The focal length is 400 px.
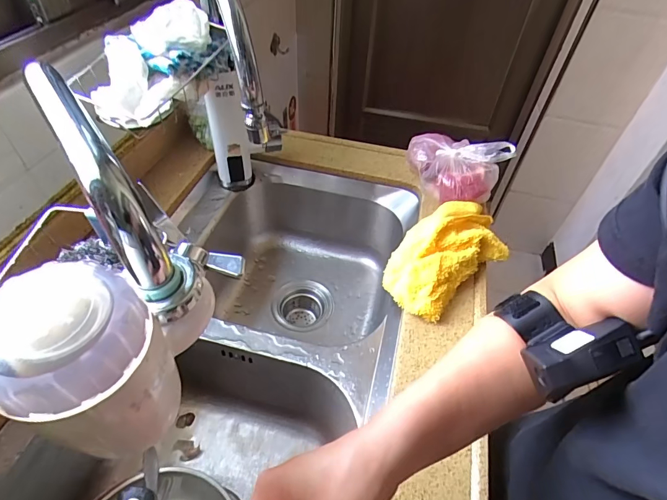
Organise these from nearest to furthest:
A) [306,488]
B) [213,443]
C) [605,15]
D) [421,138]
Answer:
1. [306,488]
2. [213,443]
3. [421,138]
4. [605,15]

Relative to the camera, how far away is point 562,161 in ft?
4.543

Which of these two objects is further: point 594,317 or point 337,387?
point 337,387

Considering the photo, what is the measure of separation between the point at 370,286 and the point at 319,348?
0.257 m

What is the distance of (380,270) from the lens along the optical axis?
0.739m

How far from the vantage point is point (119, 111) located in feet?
1.349

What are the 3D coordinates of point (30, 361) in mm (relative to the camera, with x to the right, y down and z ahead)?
(-105, 39, 138)

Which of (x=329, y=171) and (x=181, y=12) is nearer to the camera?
(x=181, y=12)

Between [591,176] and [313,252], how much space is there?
1.185m

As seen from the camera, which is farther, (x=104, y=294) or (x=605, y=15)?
(x=605, y=15)

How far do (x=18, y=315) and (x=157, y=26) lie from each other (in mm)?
375

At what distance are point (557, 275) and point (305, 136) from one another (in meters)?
0.519

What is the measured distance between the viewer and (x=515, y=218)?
1540 mm

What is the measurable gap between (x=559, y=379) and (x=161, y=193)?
0.571 metres

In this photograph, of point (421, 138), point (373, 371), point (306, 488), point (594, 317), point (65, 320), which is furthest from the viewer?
point (421, 138)

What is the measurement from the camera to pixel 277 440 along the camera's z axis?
22.25 inches

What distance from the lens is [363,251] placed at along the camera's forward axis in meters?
0.766

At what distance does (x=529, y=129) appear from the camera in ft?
4.381

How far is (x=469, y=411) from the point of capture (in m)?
0.268

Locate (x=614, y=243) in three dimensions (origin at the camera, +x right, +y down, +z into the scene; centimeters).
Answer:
(18.0, -0.4, 25.4)

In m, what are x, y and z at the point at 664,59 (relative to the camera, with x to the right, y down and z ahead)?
(0.945, -0.546, 1.133)

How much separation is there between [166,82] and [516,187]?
1329 mm

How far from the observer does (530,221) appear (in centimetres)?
154.1
